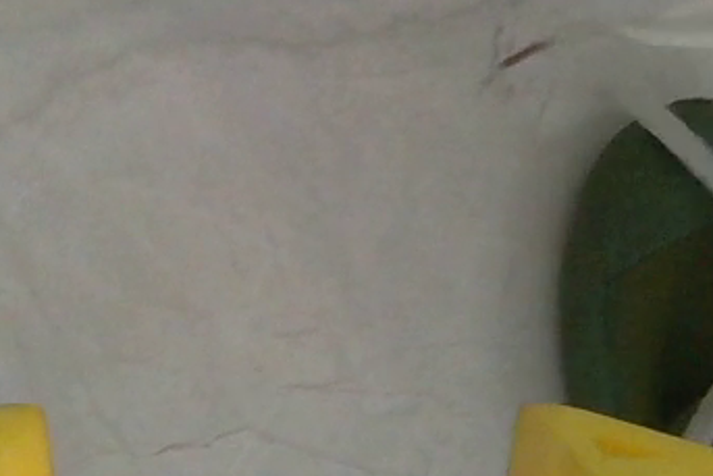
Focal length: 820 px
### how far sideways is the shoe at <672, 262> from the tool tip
It's 121 mm to the right.

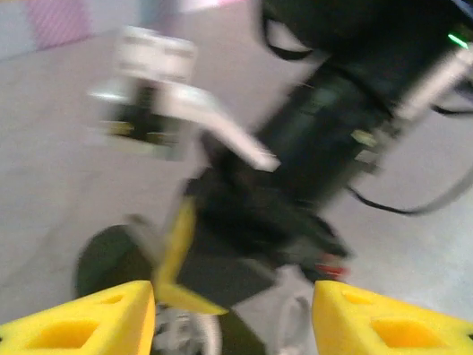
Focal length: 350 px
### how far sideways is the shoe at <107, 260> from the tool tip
It's 109 mm to the left.

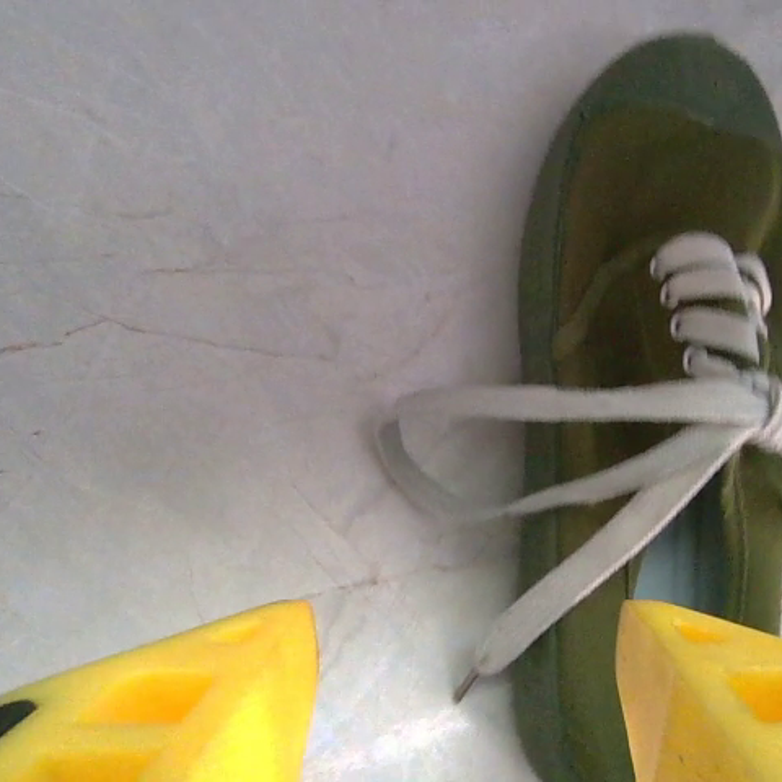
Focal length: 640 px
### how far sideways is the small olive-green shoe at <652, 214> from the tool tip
It's 61 mm to the right.

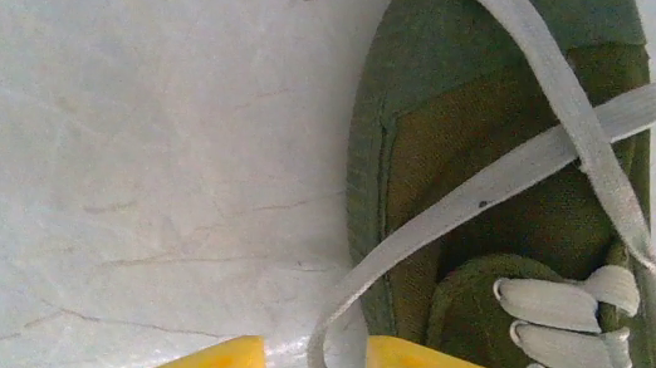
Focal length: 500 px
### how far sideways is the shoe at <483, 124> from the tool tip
It's 44 mm to the right.

